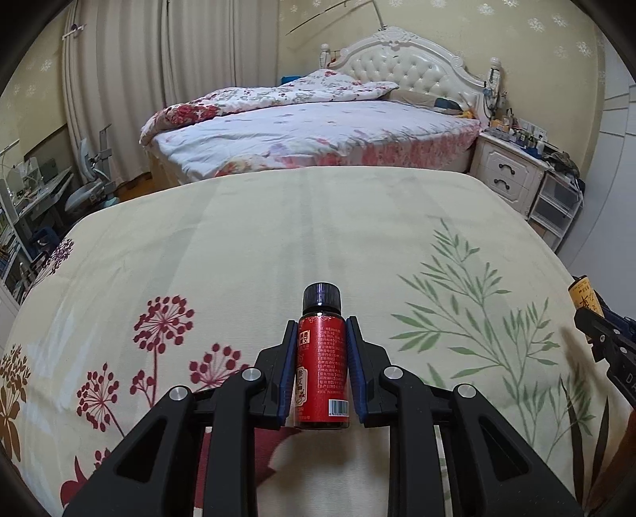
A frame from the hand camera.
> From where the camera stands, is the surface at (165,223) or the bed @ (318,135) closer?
The surface at (165,223)
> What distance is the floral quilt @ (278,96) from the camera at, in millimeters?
Approximately 1034 millimeters
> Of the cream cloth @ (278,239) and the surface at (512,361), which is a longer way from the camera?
The cream cloth @ (278,239)
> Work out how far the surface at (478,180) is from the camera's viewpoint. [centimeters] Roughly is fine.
Approximately 34 centimeters
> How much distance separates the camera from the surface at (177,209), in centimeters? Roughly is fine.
Approximately 27 centimeters
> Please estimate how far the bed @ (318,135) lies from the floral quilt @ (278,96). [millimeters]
Approximately 800 millimeters
